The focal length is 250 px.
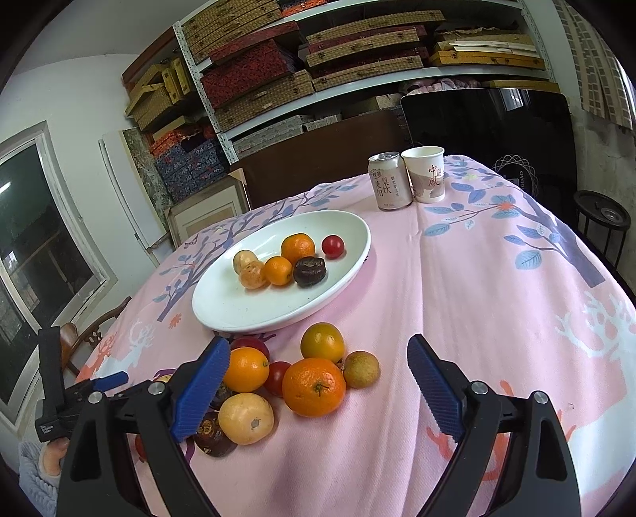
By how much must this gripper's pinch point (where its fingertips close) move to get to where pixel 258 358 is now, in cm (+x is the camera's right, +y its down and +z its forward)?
(-4.7, 2.9, 4.3)

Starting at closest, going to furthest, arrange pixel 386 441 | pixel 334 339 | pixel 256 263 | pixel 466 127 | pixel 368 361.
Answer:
pixel 386 441 < pixel 368 361 < pixel 334 339 < pixel 256 263 < pixel 466 127

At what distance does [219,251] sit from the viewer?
50.6 cm

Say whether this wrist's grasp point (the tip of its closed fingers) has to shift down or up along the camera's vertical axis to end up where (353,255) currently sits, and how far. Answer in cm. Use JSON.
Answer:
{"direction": "up", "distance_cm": 5.6}

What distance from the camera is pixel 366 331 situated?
215 mm

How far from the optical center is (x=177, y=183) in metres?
1.375

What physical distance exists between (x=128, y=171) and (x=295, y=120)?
110.2cm

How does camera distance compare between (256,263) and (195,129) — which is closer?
(256,263)

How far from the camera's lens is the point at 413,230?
0.319m

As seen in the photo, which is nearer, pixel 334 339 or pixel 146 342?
pixel 334 339

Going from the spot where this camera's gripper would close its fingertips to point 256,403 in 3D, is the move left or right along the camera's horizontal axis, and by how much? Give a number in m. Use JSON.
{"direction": "left", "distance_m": 0.047}

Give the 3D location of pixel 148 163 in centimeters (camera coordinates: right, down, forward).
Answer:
(-116.9, -73.5, 125.3)

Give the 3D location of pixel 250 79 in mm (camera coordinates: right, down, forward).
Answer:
(-318, -879, 837)

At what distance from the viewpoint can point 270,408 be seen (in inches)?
6.37

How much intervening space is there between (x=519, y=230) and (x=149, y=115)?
6.096 ft

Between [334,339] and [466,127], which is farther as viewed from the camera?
[466,127]

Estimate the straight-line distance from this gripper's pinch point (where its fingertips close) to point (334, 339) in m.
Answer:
0.063

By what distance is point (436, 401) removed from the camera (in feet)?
0.247

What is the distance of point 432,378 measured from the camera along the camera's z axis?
0.081 meters

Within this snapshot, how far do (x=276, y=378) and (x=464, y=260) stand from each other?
0.217 meters

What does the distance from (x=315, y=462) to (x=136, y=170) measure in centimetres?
176.4

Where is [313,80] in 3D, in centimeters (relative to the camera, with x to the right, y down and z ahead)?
(-2.8, -88.5, 88.8)

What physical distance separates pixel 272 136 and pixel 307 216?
958 millimetres

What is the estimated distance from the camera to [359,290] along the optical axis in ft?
0.865

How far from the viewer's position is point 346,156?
105.7 cm

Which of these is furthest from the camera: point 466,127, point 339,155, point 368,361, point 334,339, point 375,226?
point 339,155

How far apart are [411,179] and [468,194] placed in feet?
0.325
